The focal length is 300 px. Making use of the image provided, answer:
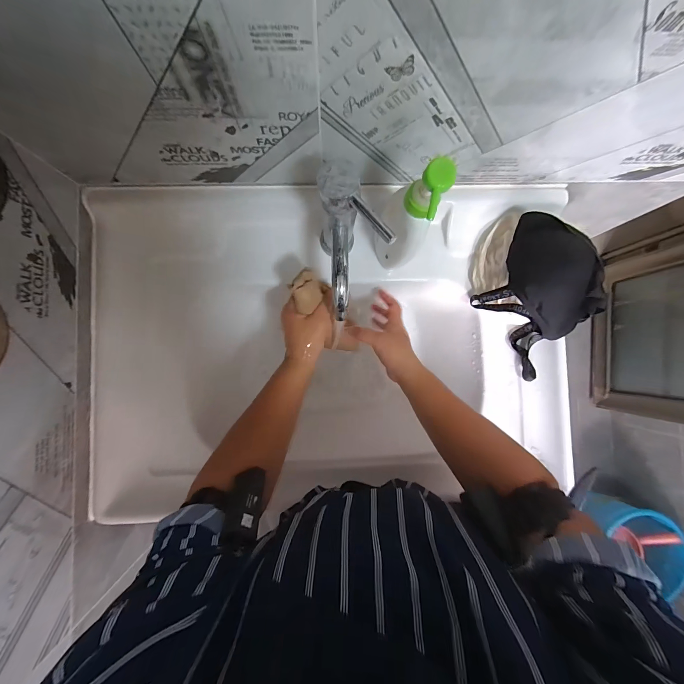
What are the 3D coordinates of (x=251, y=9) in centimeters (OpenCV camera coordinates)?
(-6.4, -23.8, 21.2)

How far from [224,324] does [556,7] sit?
505mm

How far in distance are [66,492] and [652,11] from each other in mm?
754

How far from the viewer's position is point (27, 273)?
0.342m

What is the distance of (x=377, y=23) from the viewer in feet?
0.733

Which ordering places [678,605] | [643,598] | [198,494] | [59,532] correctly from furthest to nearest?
1. [678,605]
2. [59,532]
3. [198,494]
4. [643,598]

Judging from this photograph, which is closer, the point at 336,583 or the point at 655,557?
the point at 336,583

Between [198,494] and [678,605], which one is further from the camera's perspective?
[678,605]

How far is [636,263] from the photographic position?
116.0cm

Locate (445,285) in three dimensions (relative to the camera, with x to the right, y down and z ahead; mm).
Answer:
(181, -98, 516)

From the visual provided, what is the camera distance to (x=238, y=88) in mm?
276

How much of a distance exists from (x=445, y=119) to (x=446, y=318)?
0.298 m

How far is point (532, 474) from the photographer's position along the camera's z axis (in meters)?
0.317

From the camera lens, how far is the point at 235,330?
0.514 m

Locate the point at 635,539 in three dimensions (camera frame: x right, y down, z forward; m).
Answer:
(1.091, 0.734, 1.103)

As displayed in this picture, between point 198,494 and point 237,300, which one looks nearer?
point 198,494

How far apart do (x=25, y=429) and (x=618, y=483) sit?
1.909 m

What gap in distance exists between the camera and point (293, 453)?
555 mm

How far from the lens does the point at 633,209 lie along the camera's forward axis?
0.550m

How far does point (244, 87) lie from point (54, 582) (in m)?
0.597

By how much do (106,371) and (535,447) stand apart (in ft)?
2.182

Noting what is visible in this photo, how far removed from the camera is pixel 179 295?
0.470 meters

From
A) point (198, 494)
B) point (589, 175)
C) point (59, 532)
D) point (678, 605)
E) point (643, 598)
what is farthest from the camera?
point (678, 605)
